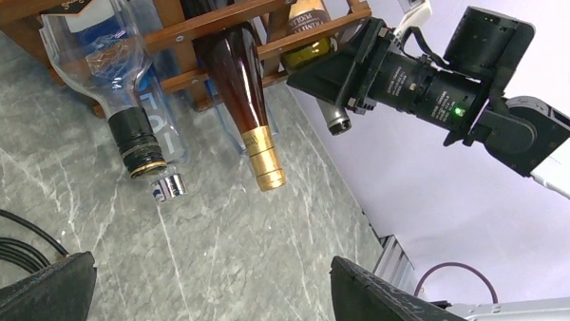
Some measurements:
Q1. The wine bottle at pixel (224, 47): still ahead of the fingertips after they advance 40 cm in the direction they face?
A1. no

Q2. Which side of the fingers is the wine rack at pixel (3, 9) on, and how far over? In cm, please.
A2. 13.2 cm left

